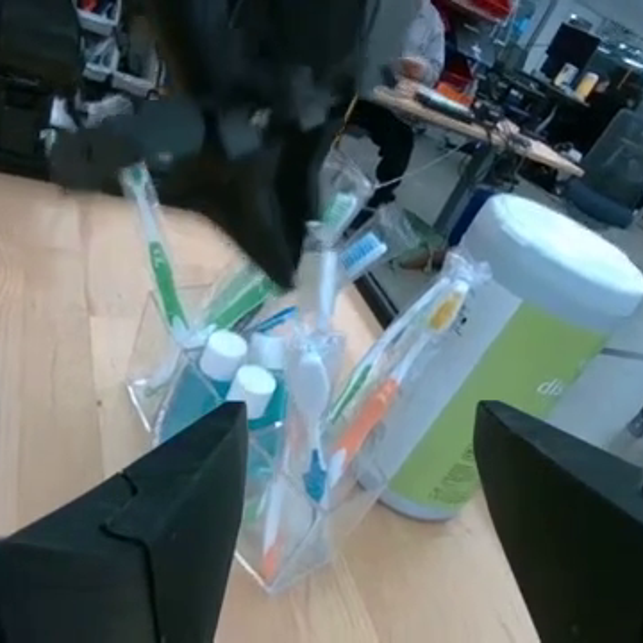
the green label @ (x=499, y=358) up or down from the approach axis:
down
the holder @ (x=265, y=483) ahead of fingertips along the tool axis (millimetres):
179
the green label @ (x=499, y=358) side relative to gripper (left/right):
right
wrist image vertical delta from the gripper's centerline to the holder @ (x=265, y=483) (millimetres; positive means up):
-142
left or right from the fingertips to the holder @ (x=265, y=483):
left
